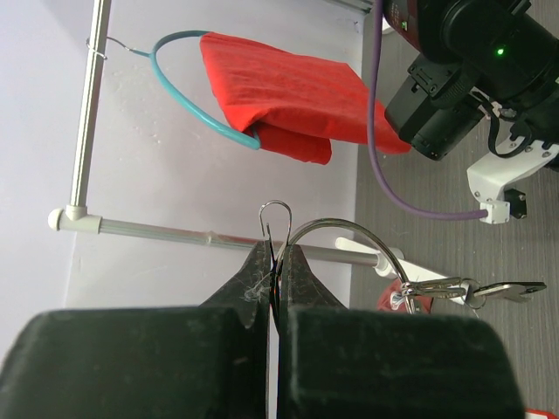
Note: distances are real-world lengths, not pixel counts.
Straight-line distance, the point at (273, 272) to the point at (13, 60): 30.4 in.
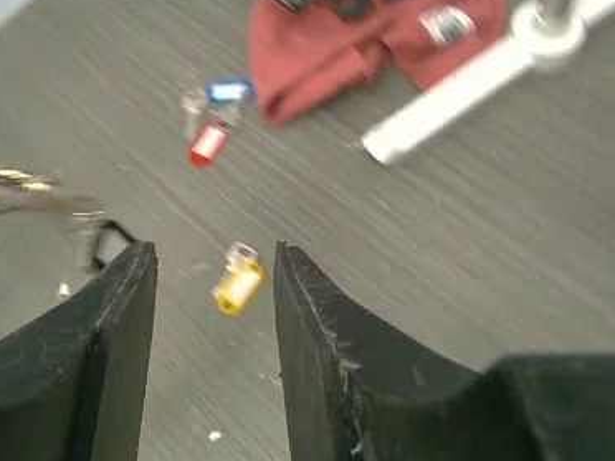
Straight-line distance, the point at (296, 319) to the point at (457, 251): 17.6 in.
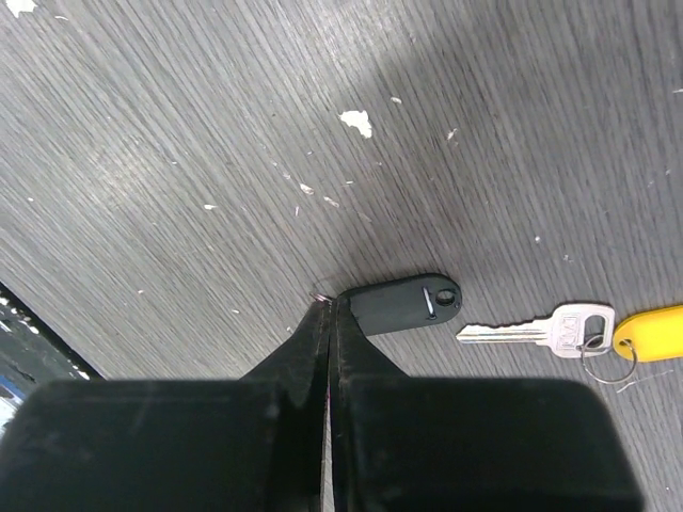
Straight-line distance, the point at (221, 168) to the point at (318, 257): 1.8 in.
